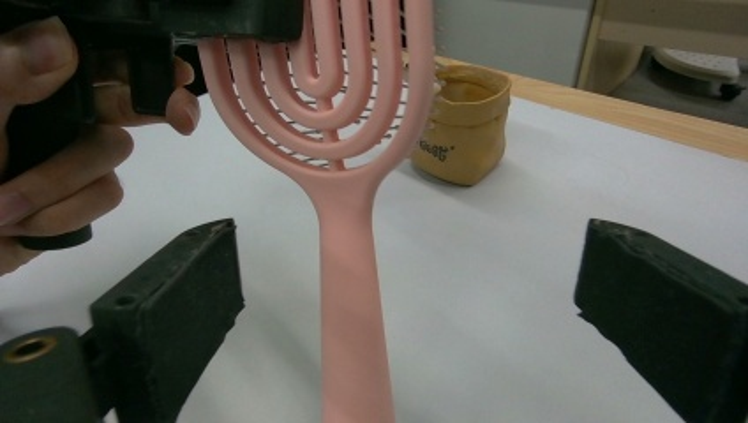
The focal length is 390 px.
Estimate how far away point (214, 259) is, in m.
0.08
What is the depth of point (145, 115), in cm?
18.5
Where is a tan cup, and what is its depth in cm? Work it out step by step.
Location: (457, 154)
Opposite edges: (450, 180), (483, 67)
Size in pixels = sqrt((483 - 450)^2 + (180 - 67)^2) = 118 px
Actual size: about 9.8 cm
Distance from the camera = focal length * actual size / size in pixels = 390 * 9.8 / 118 = 32.4 cm
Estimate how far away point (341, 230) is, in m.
0.13
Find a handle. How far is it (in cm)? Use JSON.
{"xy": [44, 122], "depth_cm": 17.0}
